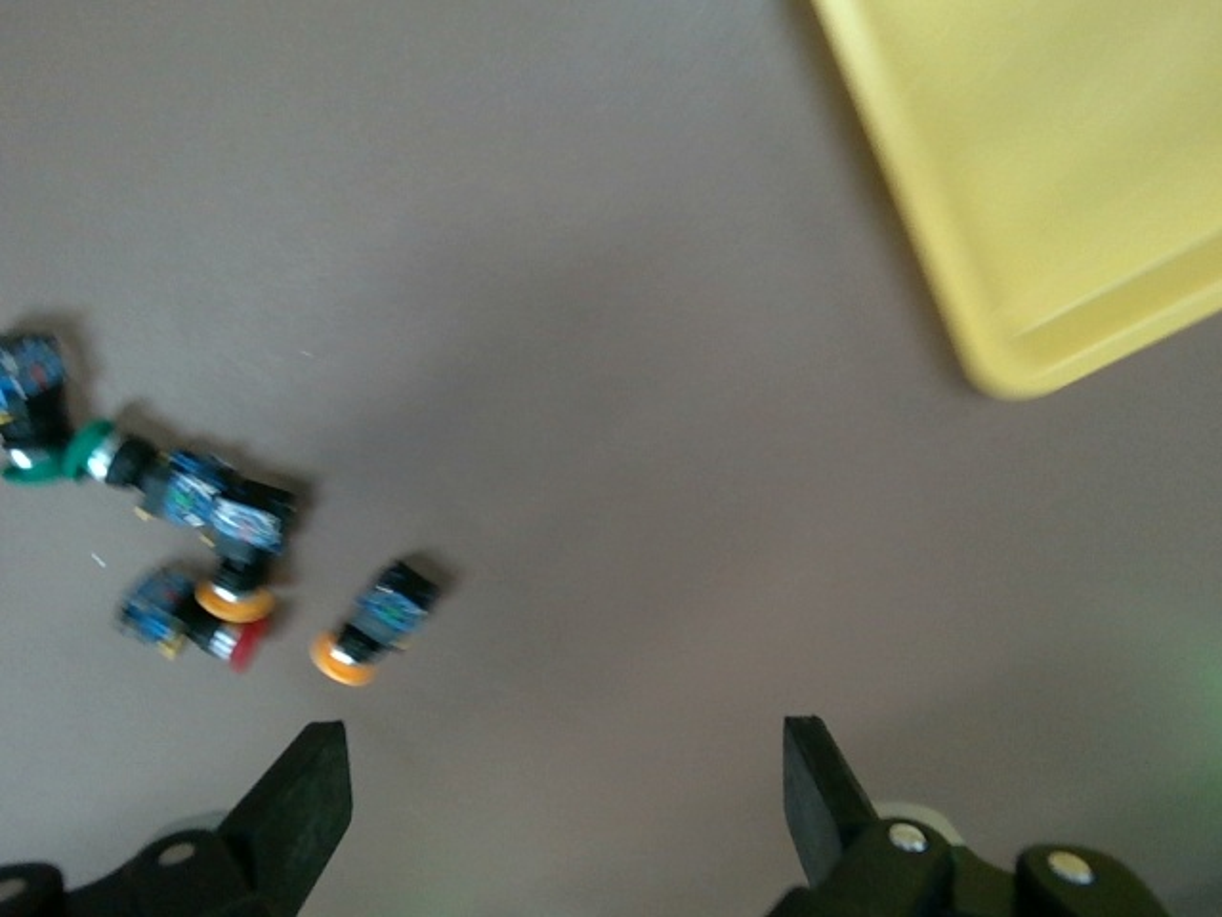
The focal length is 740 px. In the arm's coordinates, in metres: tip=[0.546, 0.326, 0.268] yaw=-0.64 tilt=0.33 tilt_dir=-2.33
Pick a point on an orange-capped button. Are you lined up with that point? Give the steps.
Orange-capped button: pixel (375, 629)
Going straight down, the gripper lands at: (609, 361)
Offset right in the image ≈ -0.147 m
Offset up in the image ≈ -0.166 m
Image right, in the arm's axes = (cos(yaw), sin(yaw)) = (cos(-0.64), sin(-0.64)) = (0.802, -0.597)
Image up, in the arm's axes = (-sin(yaw), cos(yaw)) = (0.597, 0.802)
Move = offset right × image right + offset up × image up = -0.147 × (0.802, -0.597) + (-0.166) × (0.597, 0.802) = (-0.217, -0.045) m
Target = tip + move = (0.546, 0.326) + (-0.217, -0.045) = (0.329, 0.281) m
Length of the move = √((-0.217)² + (-0.045)²) = 0.222 m
Lined up (within 0.02 m)? 0.222 ≥ 0.02, so no
